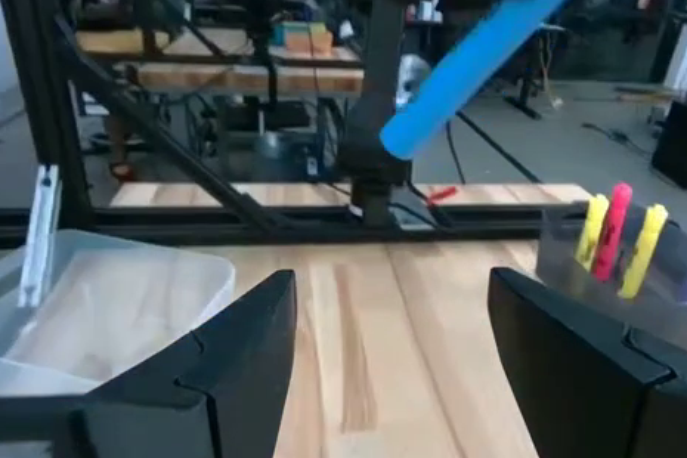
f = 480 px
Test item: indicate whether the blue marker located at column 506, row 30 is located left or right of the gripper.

right

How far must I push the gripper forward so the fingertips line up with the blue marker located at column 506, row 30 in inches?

That'd be 3.0 in.

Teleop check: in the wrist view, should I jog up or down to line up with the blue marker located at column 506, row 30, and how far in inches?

Move 2.2 in up.

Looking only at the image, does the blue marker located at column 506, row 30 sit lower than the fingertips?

No.

